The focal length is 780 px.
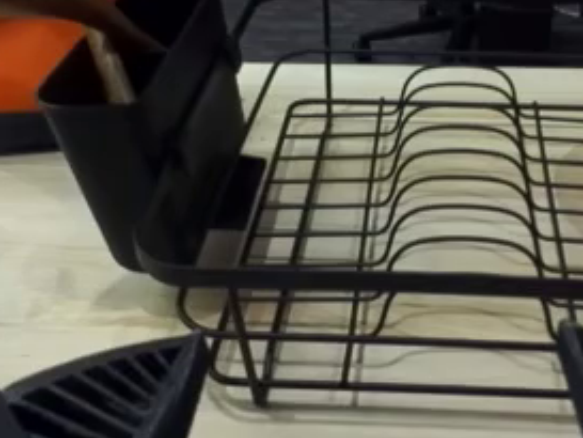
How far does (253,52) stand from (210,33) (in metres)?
2.29

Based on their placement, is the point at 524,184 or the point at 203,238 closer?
the point at 203,238

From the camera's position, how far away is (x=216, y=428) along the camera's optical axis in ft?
1.18

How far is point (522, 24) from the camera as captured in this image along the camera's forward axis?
169.3 centimetres

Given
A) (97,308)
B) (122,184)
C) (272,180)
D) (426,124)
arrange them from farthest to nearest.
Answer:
(426,124) → (272,180) → (97,308) → (122,184)

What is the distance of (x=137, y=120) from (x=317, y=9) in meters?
2.70

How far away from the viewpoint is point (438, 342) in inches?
14.06

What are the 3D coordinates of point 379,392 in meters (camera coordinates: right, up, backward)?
(0.040, -0.080, -0.353)

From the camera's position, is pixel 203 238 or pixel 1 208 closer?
pixel 203 238

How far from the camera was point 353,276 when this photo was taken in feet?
0.95

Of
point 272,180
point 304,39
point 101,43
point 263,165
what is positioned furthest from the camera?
point 304,39

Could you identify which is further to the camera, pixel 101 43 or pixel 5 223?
pixel 5 223

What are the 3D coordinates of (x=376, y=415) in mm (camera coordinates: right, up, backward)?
(40, -91, -356)

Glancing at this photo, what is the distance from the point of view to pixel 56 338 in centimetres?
41.5

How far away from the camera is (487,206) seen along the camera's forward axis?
47.4cm

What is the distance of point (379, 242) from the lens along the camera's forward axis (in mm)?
453

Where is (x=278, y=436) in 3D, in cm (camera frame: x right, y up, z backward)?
(-0.6, -9.9, -35.1)

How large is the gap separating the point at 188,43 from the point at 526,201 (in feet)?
0.72

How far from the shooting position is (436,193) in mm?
489

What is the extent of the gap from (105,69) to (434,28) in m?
2.08

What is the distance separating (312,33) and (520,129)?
91.54 inches

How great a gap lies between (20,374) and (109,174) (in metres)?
0.12

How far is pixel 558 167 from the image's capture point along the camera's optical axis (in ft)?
1.63
